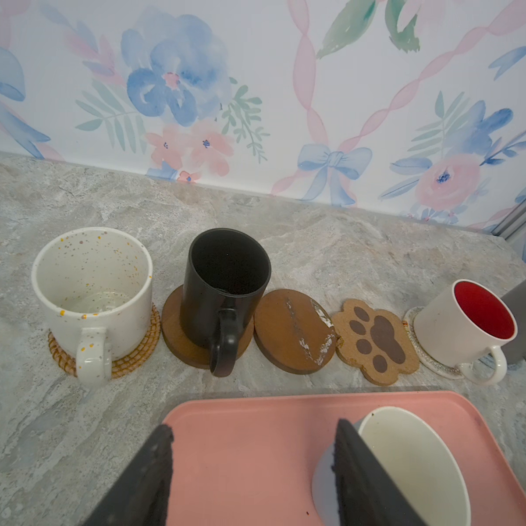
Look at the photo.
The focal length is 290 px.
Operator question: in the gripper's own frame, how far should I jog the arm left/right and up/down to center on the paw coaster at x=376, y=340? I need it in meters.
right: 0.171; down: 0.173
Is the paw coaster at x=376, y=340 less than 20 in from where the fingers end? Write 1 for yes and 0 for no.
1
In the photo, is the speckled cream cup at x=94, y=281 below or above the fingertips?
above
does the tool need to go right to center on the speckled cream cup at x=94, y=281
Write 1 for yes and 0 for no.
0
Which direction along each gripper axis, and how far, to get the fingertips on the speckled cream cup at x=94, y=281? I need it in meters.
left: 0.162; down: 0.063; forward: 0.206
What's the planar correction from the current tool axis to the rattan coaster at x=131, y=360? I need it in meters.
left: 0.120; down: 0.125
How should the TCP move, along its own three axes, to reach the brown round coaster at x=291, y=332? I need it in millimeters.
right: 52; down: 142; forward: 228
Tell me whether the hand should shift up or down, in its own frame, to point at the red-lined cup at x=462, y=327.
down
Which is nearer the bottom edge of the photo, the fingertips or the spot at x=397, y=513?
the spot at x=397, y=513
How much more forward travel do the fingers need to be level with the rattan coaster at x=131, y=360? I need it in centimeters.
16.5
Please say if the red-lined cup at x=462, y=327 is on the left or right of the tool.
right
